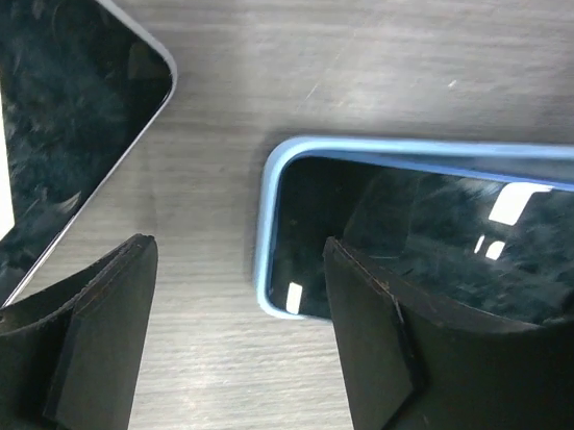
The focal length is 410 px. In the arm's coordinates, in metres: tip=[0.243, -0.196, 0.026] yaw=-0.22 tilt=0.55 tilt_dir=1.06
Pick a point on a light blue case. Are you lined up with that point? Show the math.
Light blue case: pixel (550, 163)
Spot straight below the gripper: (233, 229)
Error right in the image ≈ 0.123 m
Error up in the image ≈ 0.026 m
Image right, in the arm's axes = (cos(yaw), sin(yaw)) = (cos(-0.22), sin(-0.22)) = (0.976, -0.218)
Image up, in the arm's axes = (-sin(yaw), cos(yaw)) = (0.218, 0.976)
Move = error right × image right + error up × image up = 0.123 × (0.976, -0.218) + 0.026 × (0.218, 0.976) = (0.126, -0.001) m
Target = tip + move = (0.243, -0.196) + (0.126, -0.001) = (0.369, -0.197) m
Length of the move = √(0.126² + (-0.001)²) = 0.126 m
Lined up (within 0.02 m)? 0.126 ≥ 0.02, so no
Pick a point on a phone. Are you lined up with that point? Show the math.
Phone: pixel (41, 82)
Spot straight below the gripper: (233, 229)
Error right in the image ≈ -0.060 m
Error up in the image ≈ 0.058 m
Image right, in the arm's axes = (cos(yaw), sin(yaw)) = (cos(-0.22), sin(-0.22)) = (0.976, -0.218)
Image up, in the arm's axes = (-sin(yaw), cos(yaw)) = (0.218, 0.976)
Move = error right × image right + error up × image up = -0.060 × (0.976, -0.218) + 0.058 × (0.218, 0.976) = (-0.046, 0.070) m
Target = tip + move = (0.243, -0.196) + (-0.046, 0.070) = (0.197, -0.126) m
Length of the move = √((-0.046)² + 0.070²) = 0.084 m
Lined up (within 0.02 m)? 0.084 ≥ 0.02, so no
